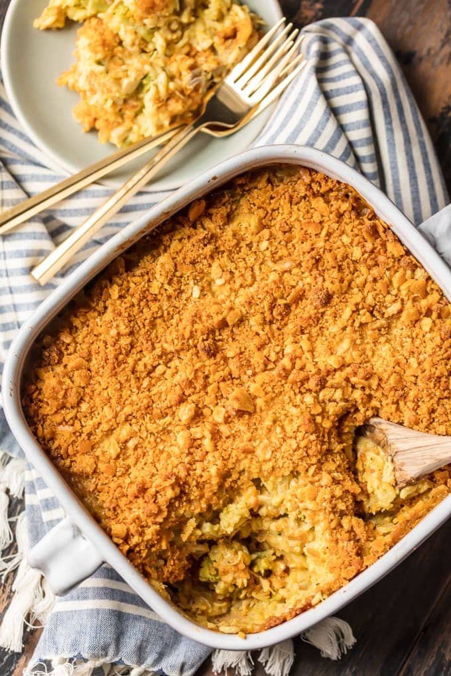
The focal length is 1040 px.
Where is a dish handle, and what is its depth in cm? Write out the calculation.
Position in the image: (65, 557)
Edge pixels: (60, 522), (69, 590)
Apparent size = √((69 − 60)² + (590 − 522)²) = 69 px
Real size ≈ 3.5 cm
Distance = focal length × real size / apparent size = 1040 × 3.5 / 69 = 52.8 cm
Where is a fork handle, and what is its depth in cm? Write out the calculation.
Position in the image: (109, 207)
Edge pixels: (36, 279), (196, 125)
Apparent size = √((196 − 36)² + (279 − 125)²) = 222 px
Real size ≈ 12.6 cm
Distance = focal length × real size / apparent size = 1040 × 12.6 / 222 = 59.0 cm
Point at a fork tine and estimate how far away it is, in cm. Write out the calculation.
Position in the image: (268, 79)
Edge pixels: (249, 98), (293, 45)
Apparent size = √((293 − 249)² + (98 − 45)²) = 69 px
Real size ≈ 3.9 cm
Distance = focal length × real size / apparent size = 1040 × 3.9 / 69 = 58.8 cm
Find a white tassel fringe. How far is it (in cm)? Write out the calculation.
Position in the image: (331, 637)
Edge pixels: (302, 633), (355, 641)
Apparent size = √((355 − 302)² + (641 − 633)²) = 54 px
Real size ≈ 3.0 cm
Distance = focal length × real size / apparent size = 1040 × 3.0 / 54 = 57.8 cm
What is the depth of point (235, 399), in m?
0.53
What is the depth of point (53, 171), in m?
0.61
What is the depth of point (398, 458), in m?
0.53
